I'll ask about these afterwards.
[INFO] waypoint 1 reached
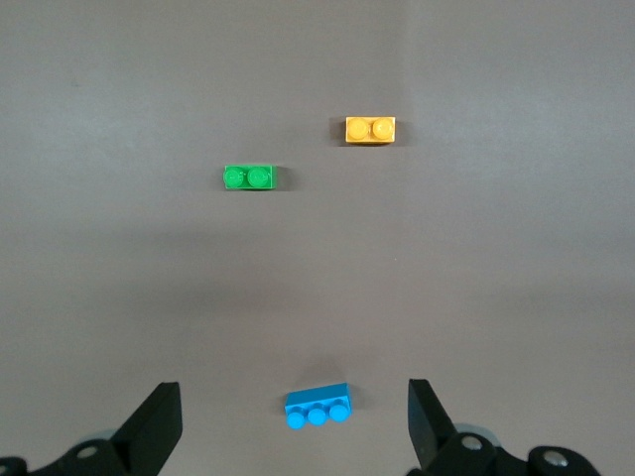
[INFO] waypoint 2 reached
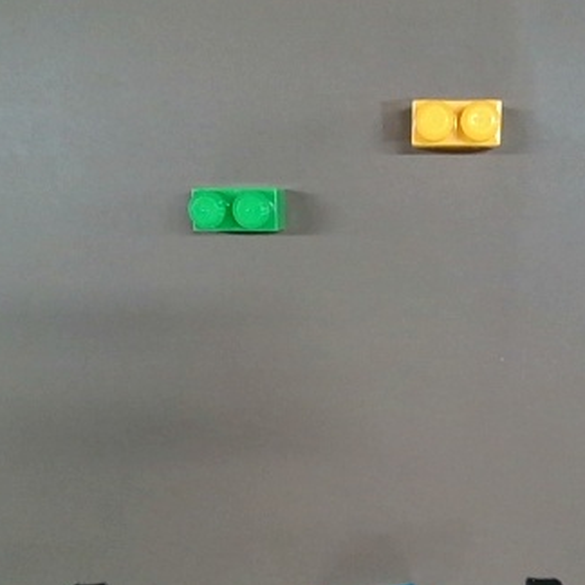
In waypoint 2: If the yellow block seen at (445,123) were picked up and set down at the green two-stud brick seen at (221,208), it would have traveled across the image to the left.
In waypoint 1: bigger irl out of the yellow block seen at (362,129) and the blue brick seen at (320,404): the blue brick
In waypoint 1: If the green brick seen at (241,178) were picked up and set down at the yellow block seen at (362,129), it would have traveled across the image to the right.
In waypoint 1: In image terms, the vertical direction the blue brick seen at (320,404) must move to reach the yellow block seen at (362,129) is up.
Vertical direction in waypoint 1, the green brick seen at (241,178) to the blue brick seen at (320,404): down.
